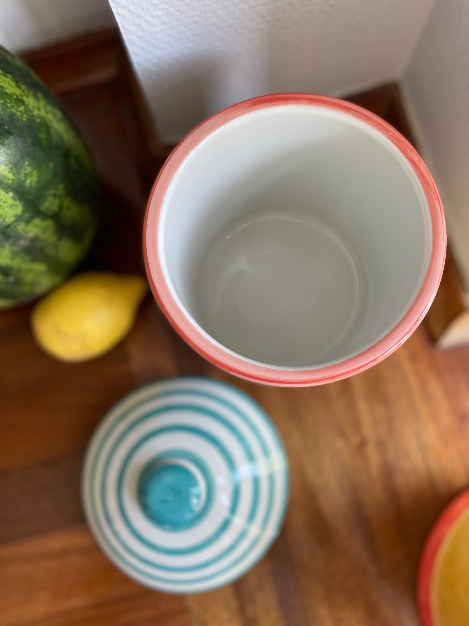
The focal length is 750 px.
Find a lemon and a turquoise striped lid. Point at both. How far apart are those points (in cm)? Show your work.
Lemon: at (87, 314), depth ~ 52.5 cm
Turquoise striped lid: at (185, 484), depth ~ 50.7 cm
Difference in the image plane ~ 13.4 cm
Depth difference = 52.5 - 50.7 = 1.8 cm
Straight-line distance = sqrt(difference in the image plane**2 + depth difference**2) = sqrt(13.4**2 + 1.8**2) = 13.5 cm
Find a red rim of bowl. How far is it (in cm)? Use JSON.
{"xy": [261, 368], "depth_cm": 39.8}
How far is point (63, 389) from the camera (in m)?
0.565
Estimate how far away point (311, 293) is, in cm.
51.1
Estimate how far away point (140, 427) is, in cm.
53.2
